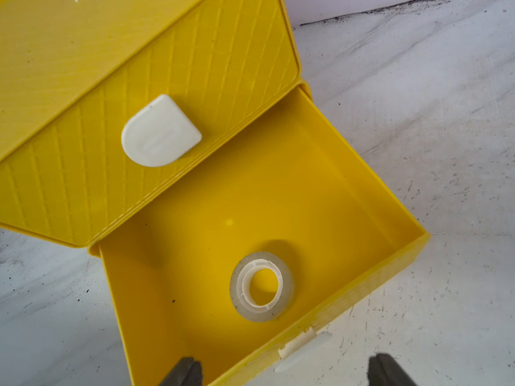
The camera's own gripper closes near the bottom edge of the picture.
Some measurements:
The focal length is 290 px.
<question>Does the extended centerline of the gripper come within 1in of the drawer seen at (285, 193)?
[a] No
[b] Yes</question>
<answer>b</answer>
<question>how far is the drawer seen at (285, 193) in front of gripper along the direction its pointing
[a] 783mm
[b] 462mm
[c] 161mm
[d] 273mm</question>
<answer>c</answer>
